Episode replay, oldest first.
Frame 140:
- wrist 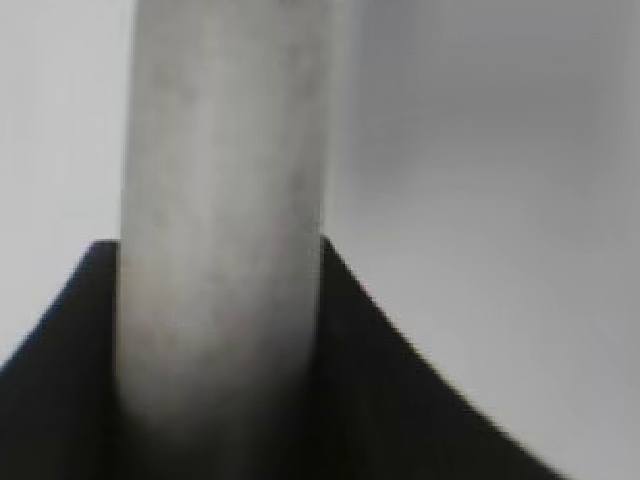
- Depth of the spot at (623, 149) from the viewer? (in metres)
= 0.242
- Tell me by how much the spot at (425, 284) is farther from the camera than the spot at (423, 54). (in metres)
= 0.034
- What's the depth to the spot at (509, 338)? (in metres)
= 0.270
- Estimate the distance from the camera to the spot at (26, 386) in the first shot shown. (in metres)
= 0.087
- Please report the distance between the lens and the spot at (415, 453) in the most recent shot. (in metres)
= 0.078
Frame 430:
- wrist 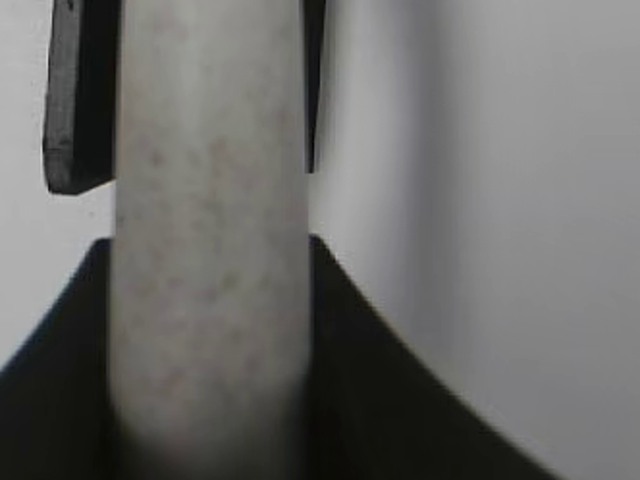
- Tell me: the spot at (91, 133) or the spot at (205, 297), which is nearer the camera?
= spot at (205, 297)
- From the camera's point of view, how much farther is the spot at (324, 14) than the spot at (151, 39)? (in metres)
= 0.172
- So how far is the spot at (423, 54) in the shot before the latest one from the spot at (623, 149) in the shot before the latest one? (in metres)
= 0.056
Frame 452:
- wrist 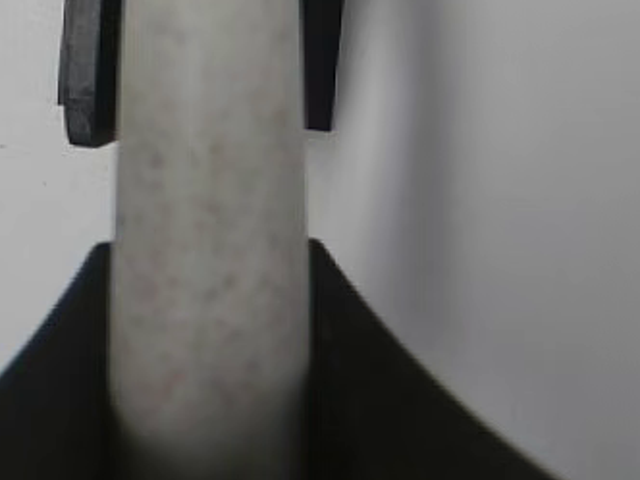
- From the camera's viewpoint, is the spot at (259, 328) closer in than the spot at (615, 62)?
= yes
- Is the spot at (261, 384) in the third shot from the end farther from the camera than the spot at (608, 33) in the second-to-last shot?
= no
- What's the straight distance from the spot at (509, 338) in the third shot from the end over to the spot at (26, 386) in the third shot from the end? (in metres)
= 0.200
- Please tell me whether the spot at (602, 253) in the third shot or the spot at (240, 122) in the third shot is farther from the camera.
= spot at (602, 253) in the third shot
